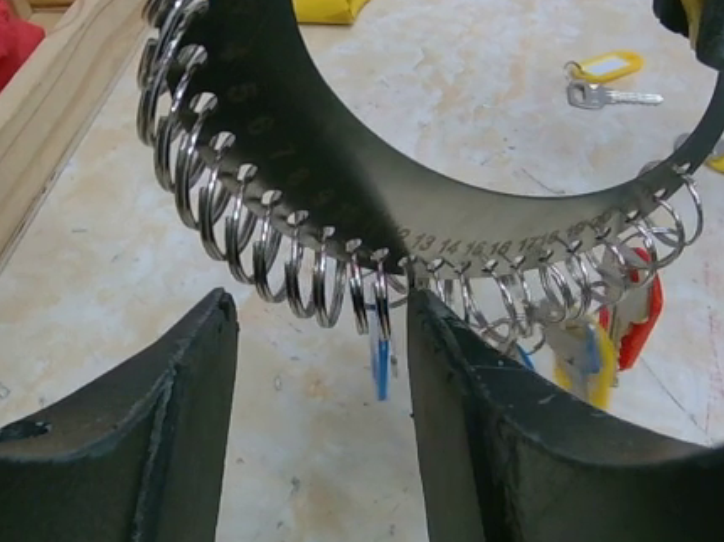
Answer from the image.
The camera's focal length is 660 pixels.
> If the wrist camera were remounted upside down, on which side of the gripper would the yellow tag @ [606, 68] show up in its photos, right or left?
left
> If you stood in front of the camera looking at it, would the yellow tag @ [606, 68] be on your right?
no
